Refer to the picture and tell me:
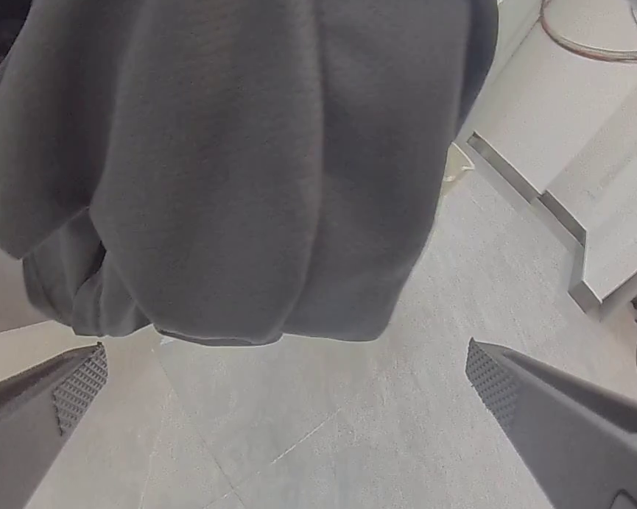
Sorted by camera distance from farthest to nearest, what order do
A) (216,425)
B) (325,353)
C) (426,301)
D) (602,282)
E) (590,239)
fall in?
(590,239), (602,282), (426,301), (325,353), (216,425)

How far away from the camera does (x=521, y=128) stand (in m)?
2.077

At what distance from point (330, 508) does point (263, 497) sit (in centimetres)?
11.6

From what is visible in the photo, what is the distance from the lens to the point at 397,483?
67.5cm

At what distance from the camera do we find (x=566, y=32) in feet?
5.631

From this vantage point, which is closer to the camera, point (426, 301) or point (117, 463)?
point (117, 463)

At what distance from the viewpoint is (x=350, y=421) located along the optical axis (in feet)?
2.325

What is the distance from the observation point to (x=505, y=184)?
222.5 centimetres

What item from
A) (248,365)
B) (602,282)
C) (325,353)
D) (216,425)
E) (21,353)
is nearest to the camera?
(21,353)

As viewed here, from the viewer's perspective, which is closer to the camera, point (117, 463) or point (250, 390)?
point (117, 463)

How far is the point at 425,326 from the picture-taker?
99.5 centimetres

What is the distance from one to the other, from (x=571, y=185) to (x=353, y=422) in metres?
2.294

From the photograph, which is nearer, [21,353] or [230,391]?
[21,353]

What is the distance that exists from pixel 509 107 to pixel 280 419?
216.9cm

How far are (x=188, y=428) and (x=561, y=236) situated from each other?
2.443 m

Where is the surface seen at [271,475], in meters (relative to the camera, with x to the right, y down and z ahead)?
(-0.065, 0.347, 0.573)

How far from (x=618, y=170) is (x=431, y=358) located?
6.737ft

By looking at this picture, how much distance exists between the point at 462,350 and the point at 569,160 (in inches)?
67.31

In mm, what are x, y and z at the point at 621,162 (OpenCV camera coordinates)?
(1886, -454, 1995)

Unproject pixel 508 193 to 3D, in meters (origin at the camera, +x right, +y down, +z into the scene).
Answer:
(1.136, -0.319, 2.159)

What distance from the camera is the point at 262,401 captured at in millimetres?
643

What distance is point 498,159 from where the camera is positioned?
7.312ft

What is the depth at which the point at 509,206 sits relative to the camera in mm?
2016
